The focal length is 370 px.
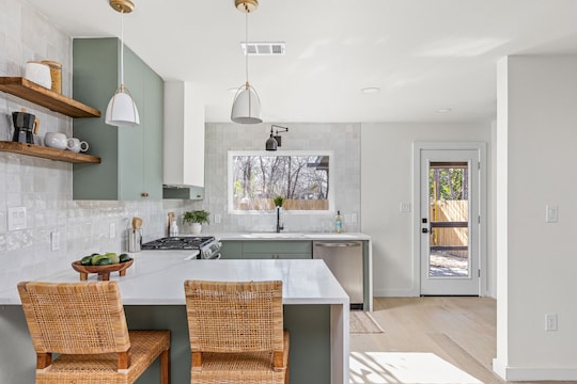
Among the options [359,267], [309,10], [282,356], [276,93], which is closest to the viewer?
[282,356]

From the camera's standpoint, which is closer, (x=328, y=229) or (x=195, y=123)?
(x=195, y=123)

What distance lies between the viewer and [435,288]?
495cm

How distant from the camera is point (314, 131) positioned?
497cm

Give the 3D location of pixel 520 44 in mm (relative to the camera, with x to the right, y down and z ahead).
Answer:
(1536, -978, 2495)

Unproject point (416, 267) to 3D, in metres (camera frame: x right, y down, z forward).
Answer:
(1.69, 1.00, 4.92)

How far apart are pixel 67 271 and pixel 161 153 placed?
4.46 ft

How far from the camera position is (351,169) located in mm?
4967

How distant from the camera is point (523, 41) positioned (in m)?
2.44

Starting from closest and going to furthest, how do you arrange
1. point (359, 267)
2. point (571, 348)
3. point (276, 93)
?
1. point (571, 348)
2. point (276, 93)
3. point (359, 267)

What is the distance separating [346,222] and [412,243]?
92 centimetres

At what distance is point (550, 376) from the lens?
8.79 feet

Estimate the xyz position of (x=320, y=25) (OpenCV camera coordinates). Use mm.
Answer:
(180, -964, 2147)

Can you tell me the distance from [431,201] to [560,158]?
2.27m

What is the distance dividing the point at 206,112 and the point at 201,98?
0.68 meters

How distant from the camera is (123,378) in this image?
1.42m

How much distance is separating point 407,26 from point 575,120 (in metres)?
1.55

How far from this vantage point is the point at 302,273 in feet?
6.89

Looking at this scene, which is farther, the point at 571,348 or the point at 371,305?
the point at 371,305

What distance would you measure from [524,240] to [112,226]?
3.05 m

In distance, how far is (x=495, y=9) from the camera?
6.59ft

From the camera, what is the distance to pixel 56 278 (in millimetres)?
1955

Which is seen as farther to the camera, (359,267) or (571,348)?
(359,267)
